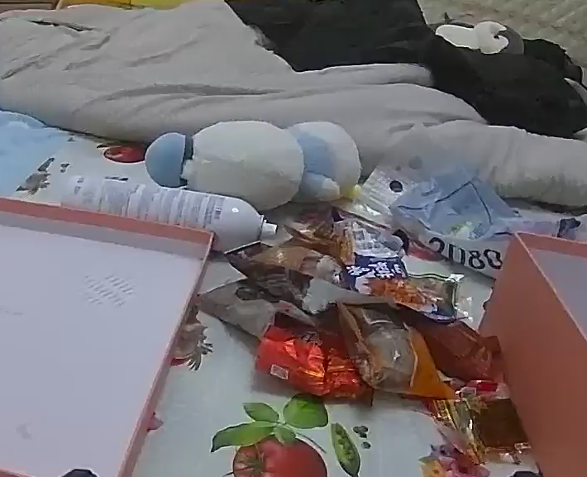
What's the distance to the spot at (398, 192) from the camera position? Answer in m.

0.830 m

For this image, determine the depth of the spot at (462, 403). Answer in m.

0.510 m

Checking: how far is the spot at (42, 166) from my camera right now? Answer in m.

0.792 m

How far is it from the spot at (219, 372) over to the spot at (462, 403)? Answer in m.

0.212 m

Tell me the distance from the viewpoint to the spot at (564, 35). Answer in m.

2.035 m

